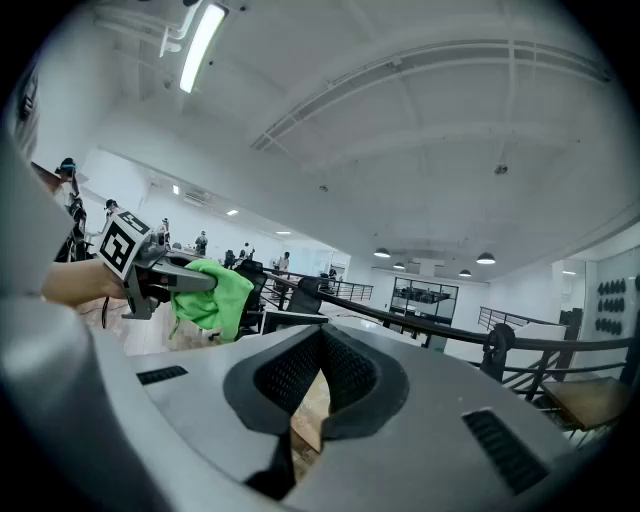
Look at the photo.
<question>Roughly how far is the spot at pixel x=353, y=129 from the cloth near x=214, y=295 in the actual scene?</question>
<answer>Approximately 10.3 feet.</answer>
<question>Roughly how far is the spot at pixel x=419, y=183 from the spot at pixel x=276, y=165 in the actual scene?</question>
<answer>Approximately 10.8 feet.</answer>
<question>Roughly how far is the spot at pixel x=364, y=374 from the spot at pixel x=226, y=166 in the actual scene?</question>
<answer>Approximately 11.9 feet.</answer>
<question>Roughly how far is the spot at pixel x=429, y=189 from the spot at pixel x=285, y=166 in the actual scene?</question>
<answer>Approximately 11.2 feet.</answer>
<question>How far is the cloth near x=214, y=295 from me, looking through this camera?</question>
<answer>Approximately 0.7 feet.</answer>
